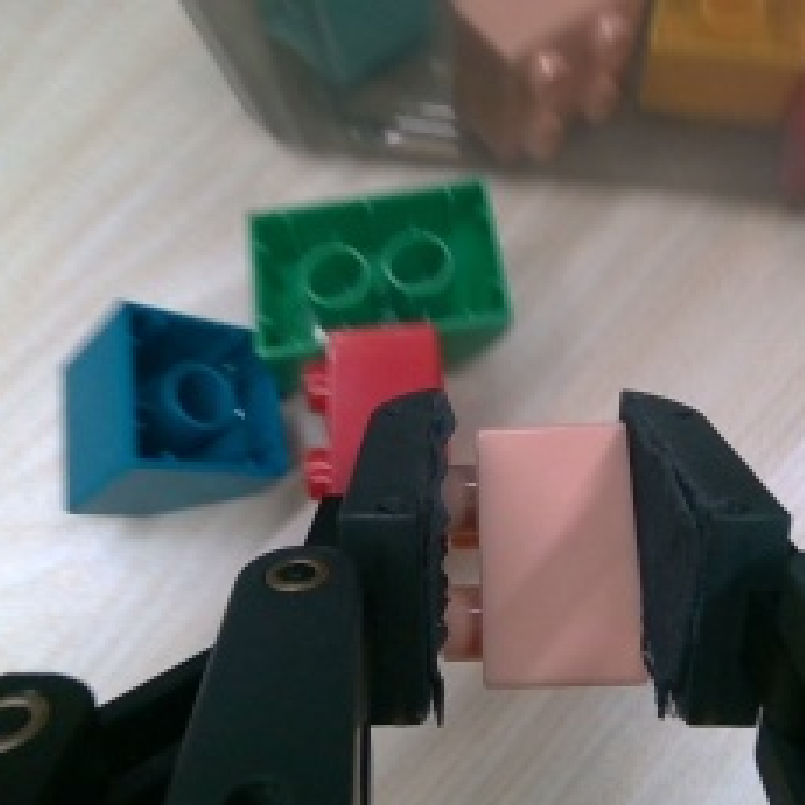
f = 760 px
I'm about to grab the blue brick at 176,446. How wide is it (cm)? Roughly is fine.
4
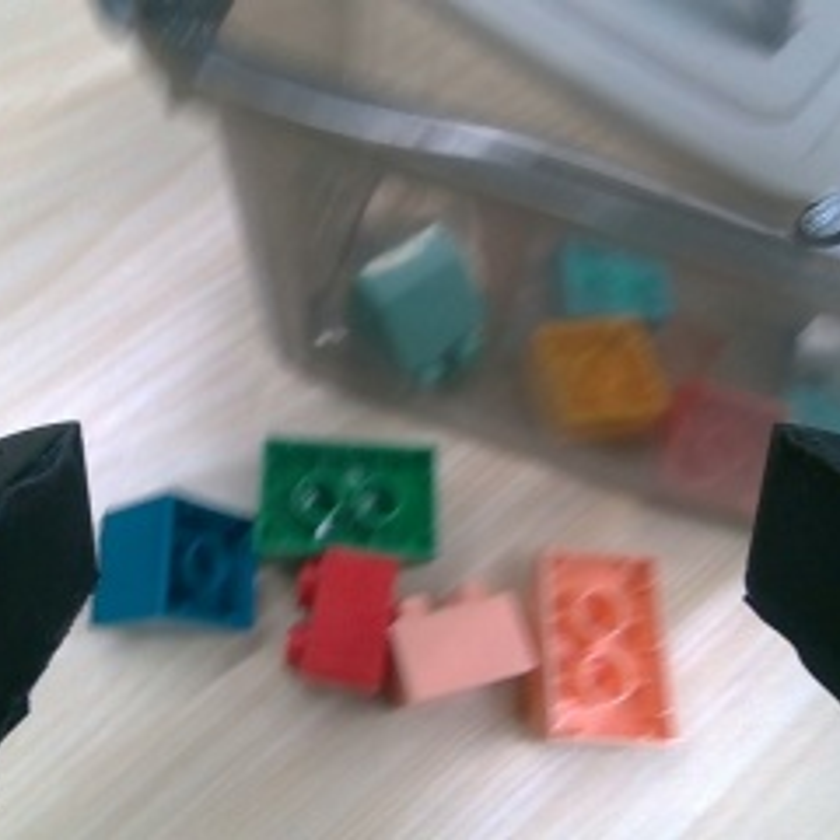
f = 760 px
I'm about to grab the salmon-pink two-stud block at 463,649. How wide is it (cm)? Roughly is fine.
2
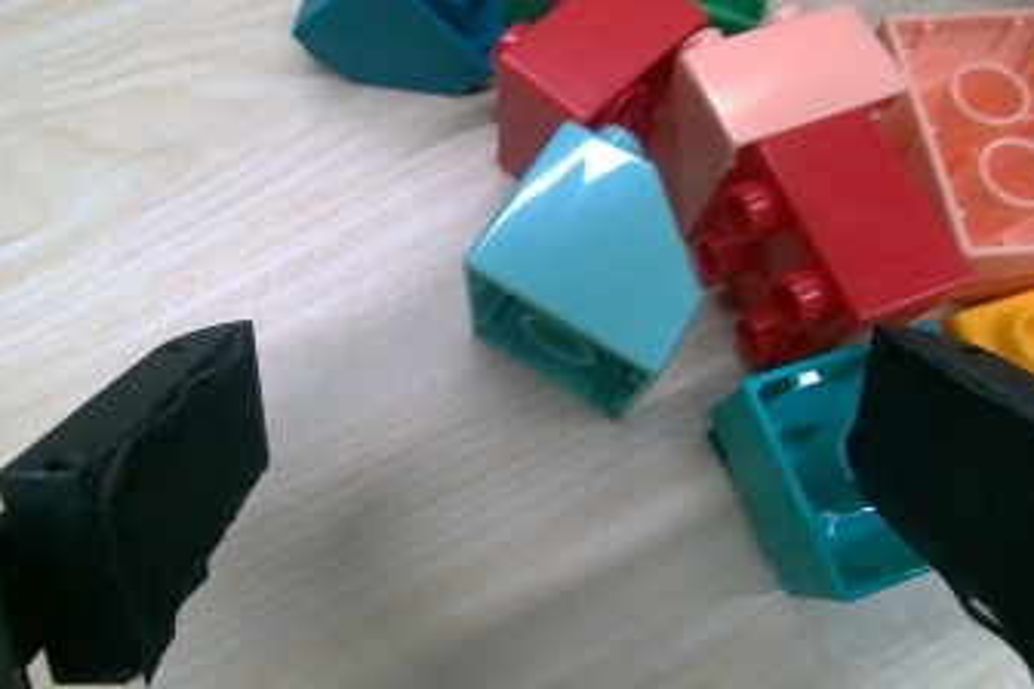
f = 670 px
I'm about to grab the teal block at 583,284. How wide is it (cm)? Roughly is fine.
3
